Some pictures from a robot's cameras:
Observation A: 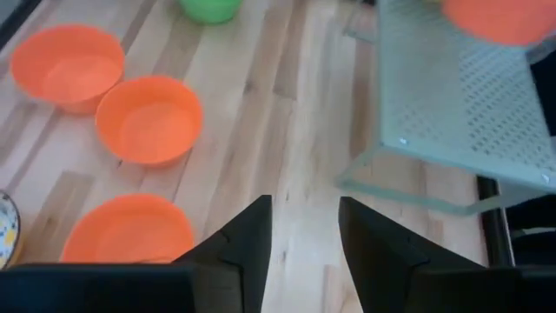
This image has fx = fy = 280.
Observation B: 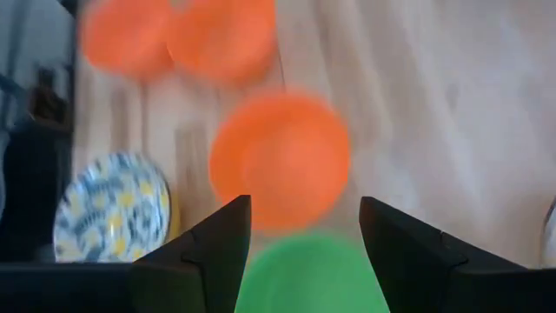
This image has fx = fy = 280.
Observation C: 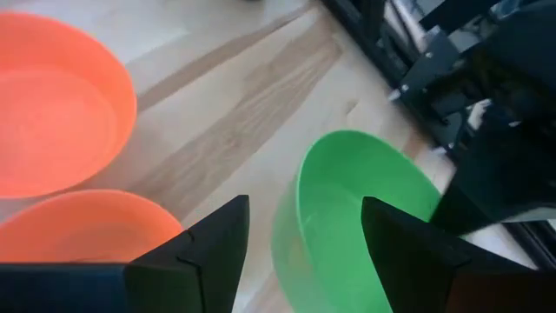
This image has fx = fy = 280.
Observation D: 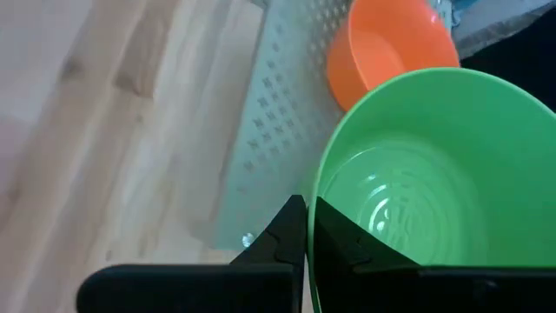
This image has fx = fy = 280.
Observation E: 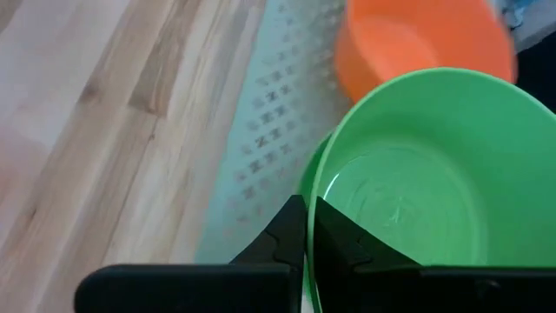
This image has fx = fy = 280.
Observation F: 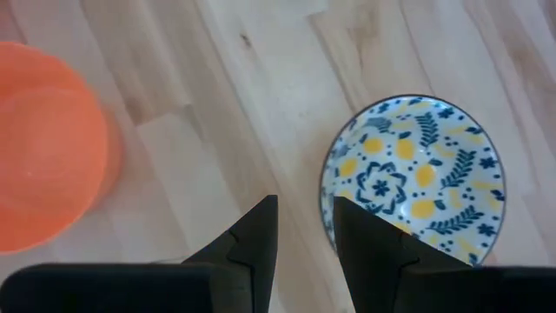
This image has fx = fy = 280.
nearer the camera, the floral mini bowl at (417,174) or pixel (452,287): Pixel (452,287)
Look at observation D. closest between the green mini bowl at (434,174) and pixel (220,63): The green mini bowl at (434,174)
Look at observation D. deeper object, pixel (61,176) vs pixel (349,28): Pixel (61,176)
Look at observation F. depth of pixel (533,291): 3.6cm
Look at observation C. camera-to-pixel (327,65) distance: 35.5cm
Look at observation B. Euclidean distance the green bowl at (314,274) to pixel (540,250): 16.8cm
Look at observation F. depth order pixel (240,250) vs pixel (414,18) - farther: Pixel (414,18)
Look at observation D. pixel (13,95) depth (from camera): 24.8cm
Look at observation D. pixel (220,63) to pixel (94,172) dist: 18.0cm
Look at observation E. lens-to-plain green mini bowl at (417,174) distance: 13.9cm
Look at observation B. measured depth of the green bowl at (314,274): 23.4cm
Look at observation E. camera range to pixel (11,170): 24.8cm
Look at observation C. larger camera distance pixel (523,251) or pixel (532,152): Pixel (523,251)
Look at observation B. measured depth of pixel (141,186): 27.6cm
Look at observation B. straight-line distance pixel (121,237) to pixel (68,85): 23.3cm
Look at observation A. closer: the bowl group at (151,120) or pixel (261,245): Pixel (261,245)
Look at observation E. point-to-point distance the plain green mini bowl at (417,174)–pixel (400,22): 13.0cm
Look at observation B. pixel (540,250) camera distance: 20.6cm
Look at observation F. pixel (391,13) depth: 23.1cm
